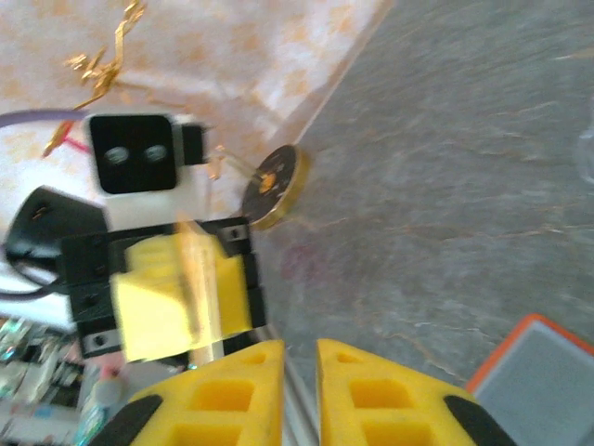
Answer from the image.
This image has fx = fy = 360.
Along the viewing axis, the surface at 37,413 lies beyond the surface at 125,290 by 615 millimeters.
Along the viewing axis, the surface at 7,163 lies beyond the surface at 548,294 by 335 millimeters.
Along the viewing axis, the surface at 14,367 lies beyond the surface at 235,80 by 455 millimeters.
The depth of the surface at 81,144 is 593 millimeters.
